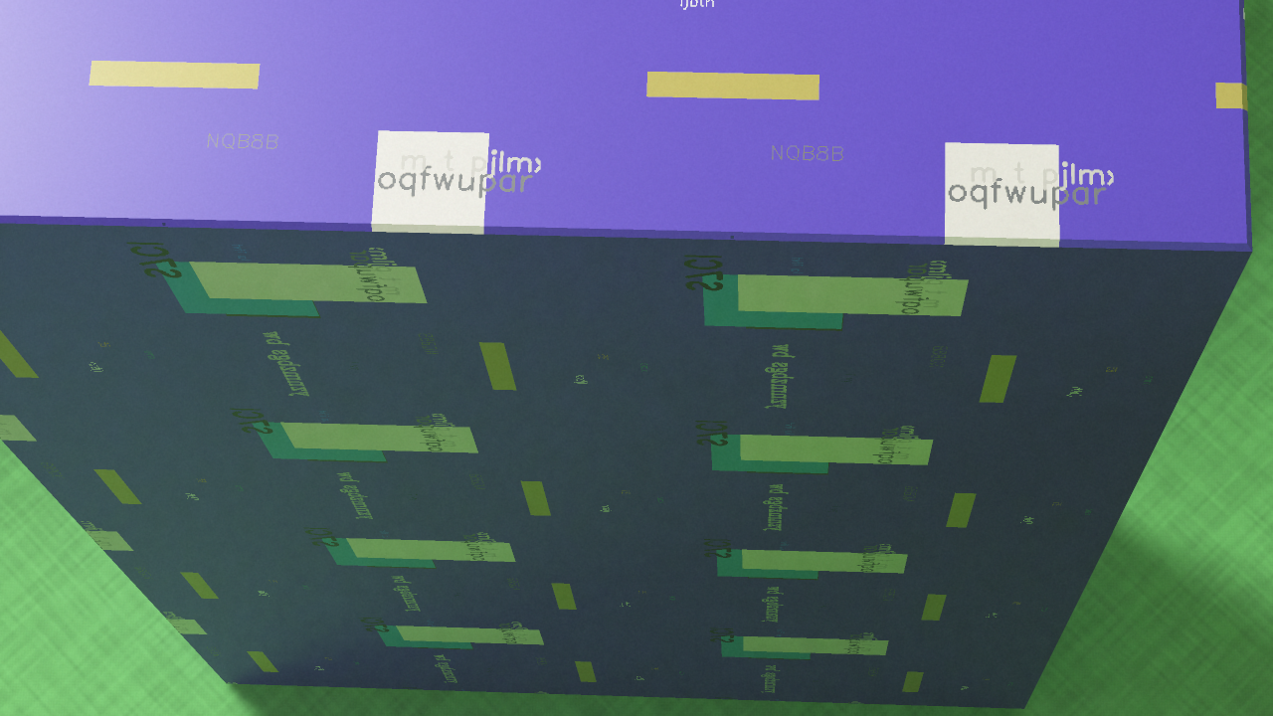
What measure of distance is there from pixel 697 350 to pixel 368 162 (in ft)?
0.20

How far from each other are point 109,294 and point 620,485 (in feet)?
0.37

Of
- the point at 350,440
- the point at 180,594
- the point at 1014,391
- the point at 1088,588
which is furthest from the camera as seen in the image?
the point at 1088,588

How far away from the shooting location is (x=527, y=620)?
55.5 centimetres

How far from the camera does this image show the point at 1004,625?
0.54m

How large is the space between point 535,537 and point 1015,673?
14.4 centimetres

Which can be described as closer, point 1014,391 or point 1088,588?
point 1014,391

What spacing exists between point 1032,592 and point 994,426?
109 mm

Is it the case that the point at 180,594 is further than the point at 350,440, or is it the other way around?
the point at 180,594

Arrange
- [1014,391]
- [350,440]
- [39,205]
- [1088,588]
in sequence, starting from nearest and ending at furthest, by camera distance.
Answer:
[39,205], [1014,391], [350,440], [1088,588]

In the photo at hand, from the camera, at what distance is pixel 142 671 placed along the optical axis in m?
0.64

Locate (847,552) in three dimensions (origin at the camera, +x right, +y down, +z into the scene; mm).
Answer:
(39, 35, 491)

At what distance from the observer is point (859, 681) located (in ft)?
1.97

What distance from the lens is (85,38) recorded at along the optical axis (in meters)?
0.35

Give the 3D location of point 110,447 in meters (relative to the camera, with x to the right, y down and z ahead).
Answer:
(-0.087, 0.015, 0.445)

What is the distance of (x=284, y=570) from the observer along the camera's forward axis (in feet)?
1.71

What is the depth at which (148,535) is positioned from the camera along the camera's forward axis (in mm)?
500

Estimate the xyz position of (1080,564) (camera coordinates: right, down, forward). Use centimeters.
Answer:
(8.1, 3.8, 49.3)

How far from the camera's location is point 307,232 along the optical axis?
0.34 meters

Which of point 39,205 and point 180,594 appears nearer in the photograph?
point 39,205

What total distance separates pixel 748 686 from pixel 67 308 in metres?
0.27

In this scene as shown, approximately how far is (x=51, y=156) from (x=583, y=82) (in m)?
0.07

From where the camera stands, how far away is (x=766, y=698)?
0.62m
